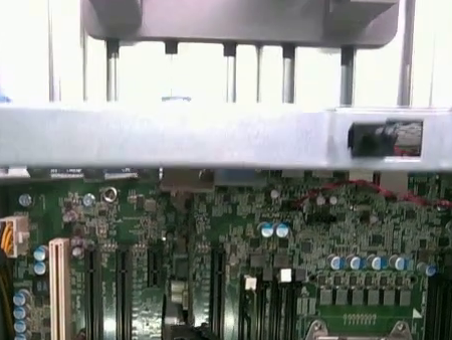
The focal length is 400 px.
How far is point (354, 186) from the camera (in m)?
0.253
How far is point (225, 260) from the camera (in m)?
0.250
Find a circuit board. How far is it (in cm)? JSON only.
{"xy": [306, 269], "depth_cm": 25.9}
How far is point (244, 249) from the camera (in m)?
0.259
